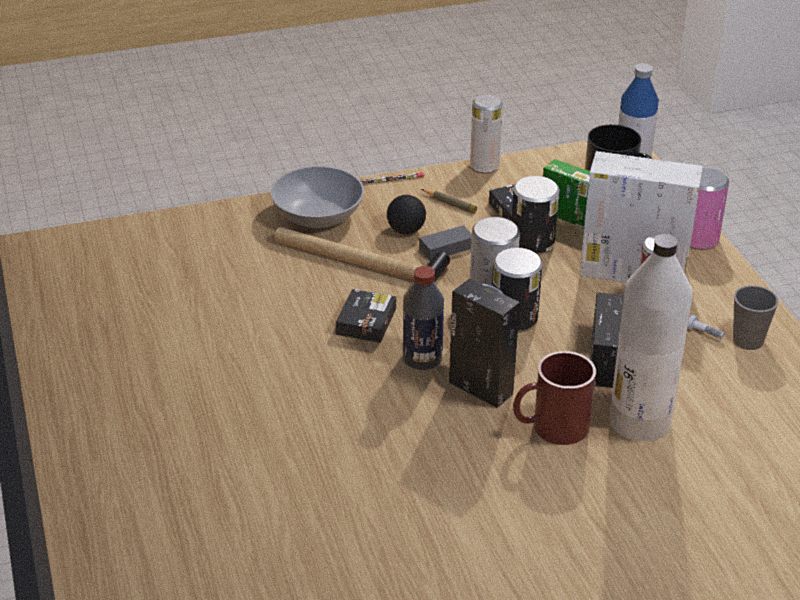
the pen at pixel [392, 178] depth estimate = 2.6 m.
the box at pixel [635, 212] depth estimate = 2.2 m.
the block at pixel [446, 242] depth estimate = 2.4 m.
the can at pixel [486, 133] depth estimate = 2.5 m.
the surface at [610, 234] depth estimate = 2.3 m.
